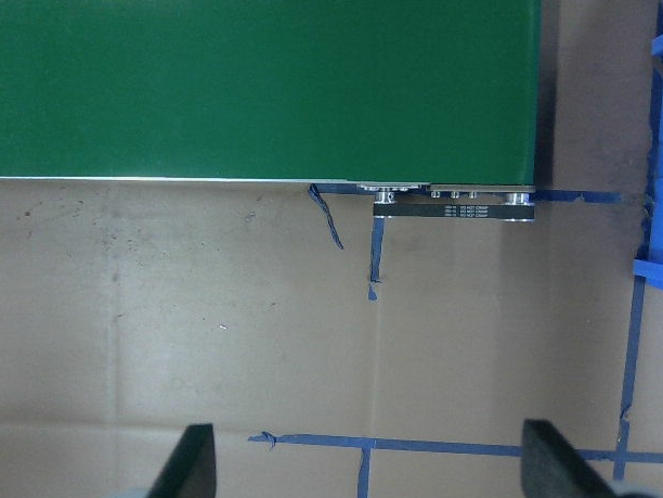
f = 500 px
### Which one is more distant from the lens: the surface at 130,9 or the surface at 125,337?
the surface at 125,337

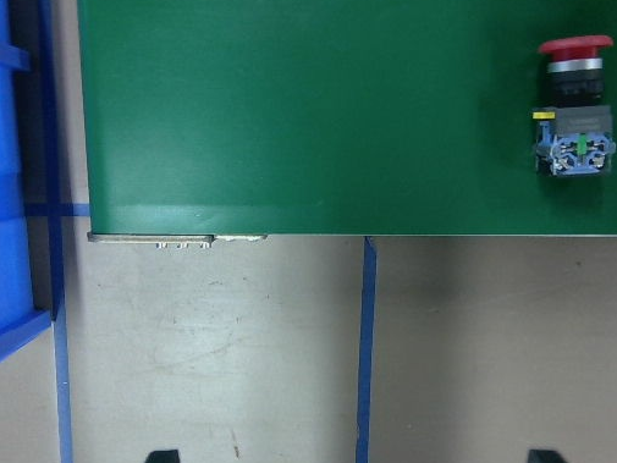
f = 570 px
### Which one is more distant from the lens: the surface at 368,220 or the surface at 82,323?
the surface at 82,323

